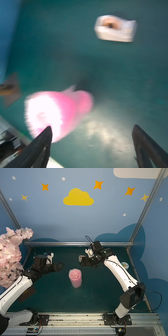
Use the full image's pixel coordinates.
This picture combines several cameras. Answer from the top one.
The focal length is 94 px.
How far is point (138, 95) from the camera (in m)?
0.295
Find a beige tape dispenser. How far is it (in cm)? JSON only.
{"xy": [115, 29], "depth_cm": 30.1}
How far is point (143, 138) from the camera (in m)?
0.077
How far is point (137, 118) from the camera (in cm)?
29.2
